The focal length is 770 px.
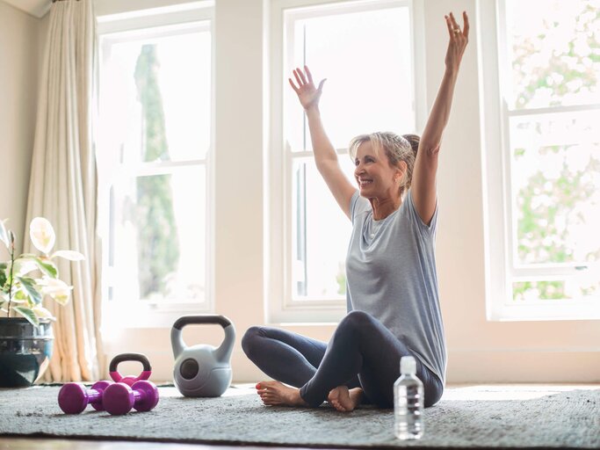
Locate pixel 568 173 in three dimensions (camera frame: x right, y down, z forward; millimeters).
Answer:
(1352, -259, 3850)

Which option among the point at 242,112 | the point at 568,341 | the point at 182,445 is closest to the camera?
the point at 182,445

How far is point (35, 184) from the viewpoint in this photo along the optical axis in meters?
4.36

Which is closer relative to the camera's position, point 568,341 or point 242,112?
point 568,341

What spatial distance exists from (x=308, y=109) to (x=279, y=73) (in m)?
1.68

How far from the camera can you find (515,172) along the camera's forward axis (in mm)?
3898

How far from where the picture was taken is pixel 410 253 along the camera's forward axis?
7.48 ft

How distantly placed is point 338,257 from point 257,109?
928 mm

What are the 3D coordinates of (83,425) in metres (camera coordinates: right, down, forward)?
(-0.55, 0.51, 1.94)

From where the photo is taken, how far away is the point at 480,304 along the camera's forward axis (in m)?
3.72

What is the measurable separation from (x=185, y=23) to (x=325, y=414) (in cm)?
304

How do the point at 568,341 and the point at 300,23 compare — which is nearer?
the point at 568,341

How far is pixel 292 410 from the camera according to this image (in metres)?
2.25

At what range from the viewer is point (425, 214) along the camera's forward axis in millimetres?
2277

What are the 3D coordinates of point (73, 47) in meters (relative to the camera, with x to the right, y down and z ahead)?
(-1.31, -1.03, 4.43)

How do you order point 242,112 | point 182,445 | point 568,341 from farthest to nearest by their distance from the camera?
point 242,112 → point 568,341 → point 182,445

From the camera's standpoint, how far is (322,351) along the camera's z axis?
2.59m

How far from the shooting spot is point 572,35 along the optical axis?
12.9 feet

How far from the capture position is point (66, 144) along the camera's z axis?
14.3 ft

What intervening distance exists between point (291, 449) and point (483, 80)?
2.83 meters

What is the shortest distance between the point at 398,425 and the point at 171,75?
3.39m

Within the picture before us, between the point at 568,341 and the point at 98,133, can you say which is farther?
the point at 98,133

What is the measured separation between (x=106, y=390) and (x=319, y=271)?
213cm
